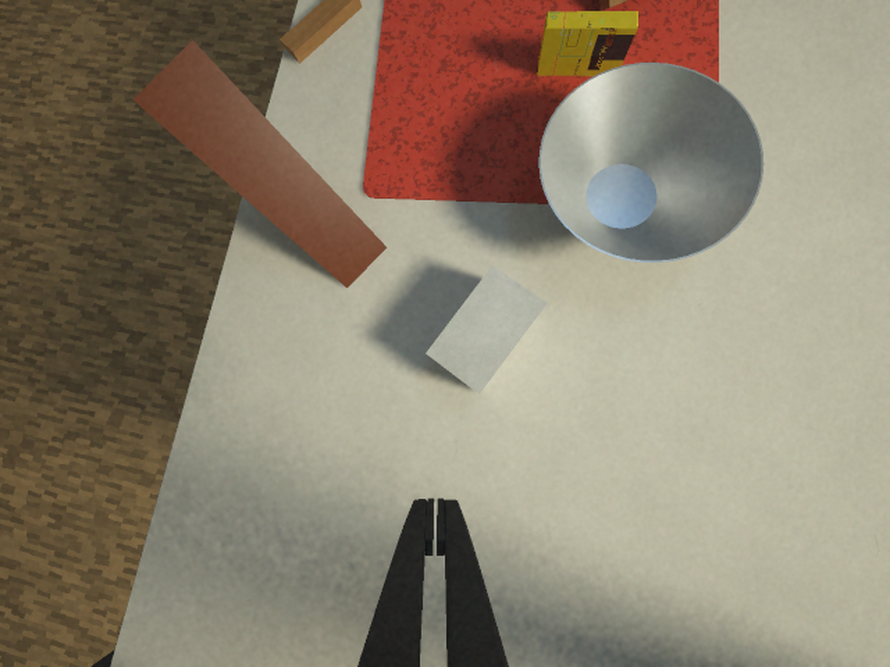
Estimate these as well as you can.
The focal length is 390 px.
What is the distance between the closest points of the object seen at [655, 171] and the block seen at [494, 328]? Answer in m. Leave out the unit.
0.04
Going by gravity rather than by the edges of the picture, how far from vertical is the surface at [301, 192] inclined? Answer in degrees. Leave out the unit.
43
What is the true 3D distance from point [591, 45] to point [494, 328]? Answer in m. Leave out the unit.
0.22
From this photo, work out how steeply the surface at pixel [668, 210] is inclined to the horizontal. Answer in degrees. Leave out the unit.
49
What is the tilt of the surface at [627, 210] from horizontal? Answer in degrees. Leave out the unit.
0
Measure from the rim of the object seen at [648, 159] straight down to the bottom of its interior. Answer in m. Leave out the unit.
0.05
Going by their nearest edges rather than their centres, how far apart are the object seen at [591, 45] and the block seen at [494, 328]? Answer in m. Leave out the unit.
0.17
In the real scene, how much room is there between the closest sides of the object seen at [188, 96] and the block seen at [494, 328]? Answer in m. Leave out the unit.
0.08
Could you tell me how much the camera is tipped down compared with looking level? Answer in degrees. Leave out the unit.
81
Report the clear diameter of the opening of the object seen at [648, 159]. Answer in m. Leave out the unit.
0.13
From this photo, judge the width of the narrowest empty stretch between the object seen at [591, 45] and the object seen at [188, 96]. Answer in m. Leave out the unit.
0.18
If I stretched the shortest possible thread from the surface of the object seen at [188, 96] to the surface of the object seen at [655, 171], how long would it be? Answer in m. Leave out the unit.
0.13
